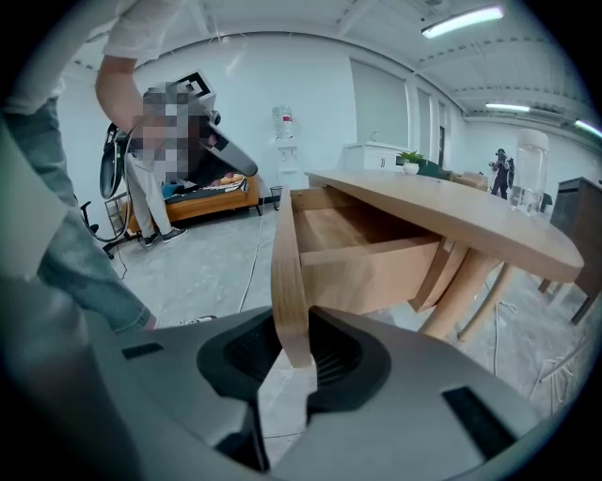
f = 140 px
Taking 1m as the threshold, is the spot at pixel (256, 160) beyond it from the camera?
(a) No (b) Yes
(b) Yes
